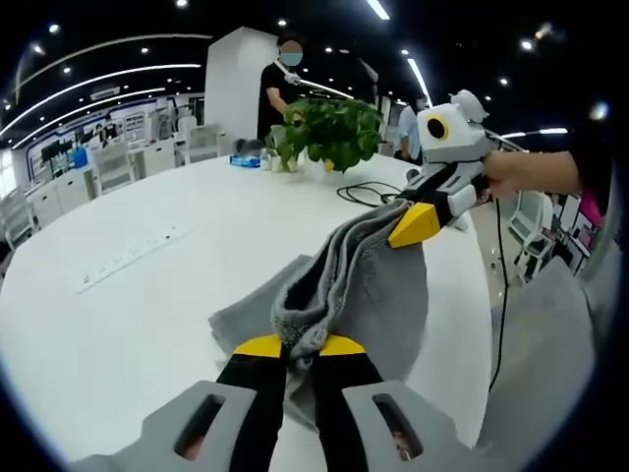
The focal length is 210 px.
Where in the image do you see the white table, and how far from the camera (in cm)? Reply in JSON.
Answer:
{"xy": [148, 295], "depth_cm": 23.0}

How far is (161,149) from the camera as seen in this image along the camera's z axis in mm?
1844

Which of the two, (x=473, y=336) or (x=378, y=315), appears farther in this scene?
(x=473, y=336)

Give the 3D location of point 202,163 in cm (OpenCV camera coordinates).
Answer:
(-50.5, -36.1, 86.5)

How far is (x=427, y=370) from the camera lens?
181mm

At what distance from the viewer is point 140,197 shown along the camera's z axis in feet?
1.688

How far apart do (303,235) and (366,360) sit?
335mm

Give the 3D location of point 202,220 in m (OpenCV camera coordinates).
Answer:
(-0.231, -0.040, 0.417)

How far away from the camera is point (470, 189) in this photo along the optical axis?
0.143 m

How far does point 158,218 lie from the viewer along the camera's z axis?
1.345 ft

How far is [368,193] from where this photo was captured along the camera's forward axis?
2.168ft

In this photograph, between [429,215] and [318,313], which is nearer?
[318,313]

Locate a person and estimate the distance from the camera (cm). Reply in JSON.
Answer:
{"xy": [284, 84], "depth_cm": 120.3}

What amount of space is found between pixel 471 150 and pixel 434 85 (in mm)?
5666

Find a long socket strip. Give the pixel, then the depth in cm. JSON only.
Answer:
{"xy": [129, 258], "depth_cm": 28.3}

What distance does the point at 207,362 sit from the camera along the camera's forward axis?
17.5cm

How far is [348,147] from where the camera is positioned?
1.848ft

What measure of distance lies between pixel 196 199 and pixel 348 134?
479 mm

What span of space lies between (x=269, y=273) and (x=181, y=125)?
128.13 inches

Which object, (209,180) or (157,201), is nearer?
(157,201)
